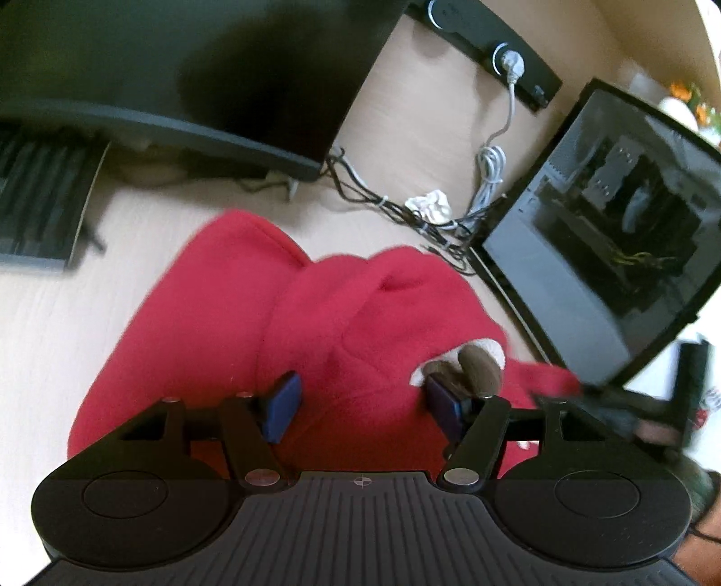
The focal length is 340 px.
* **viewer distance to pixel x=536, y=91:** 39.4 cm
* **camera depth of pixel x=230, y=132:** 20.7 cm
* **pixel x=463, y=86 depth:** 38.0 cm
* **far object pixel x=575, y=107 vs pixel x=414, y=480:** pixel x=575, y=107
